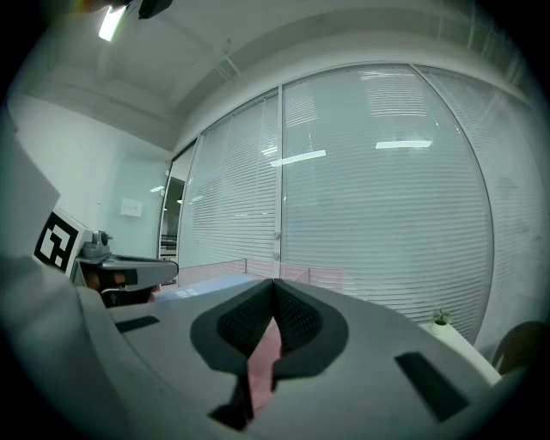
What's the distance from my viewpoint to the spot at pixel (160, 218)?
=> 1.47 meters
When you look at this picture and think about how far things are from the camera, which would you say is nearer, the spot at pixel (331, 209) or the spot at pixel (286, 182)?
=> The spot at pixel (331, 209)
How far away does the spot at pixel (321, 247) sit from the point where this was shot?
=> 0.52 meters
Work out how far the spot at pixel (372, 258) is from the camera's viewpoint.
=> 0.42 meters
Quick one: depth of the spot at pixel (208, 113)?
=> 1.25 meters
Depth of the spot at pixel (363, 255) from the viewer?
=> 0.43 meters
